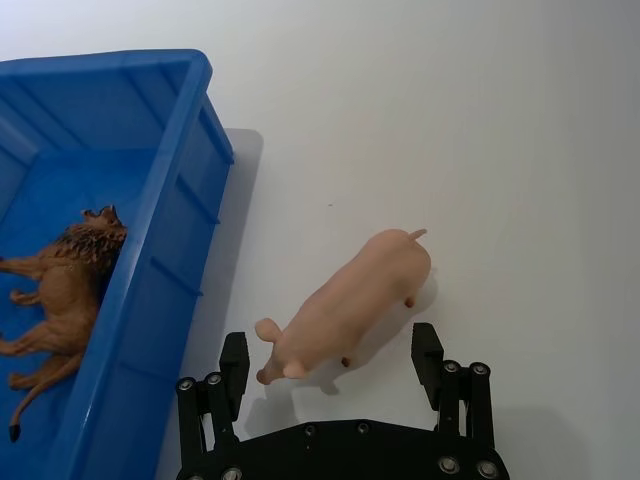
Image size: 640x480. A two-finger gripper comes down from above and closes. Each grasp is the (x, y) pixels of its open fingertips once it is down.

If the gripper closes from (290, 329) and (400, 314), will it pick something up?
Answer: No

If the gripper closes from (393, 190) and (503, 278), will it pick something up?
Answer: No

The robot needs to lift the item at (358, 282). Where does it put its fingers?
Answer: [[313, 283], [380, 363]]

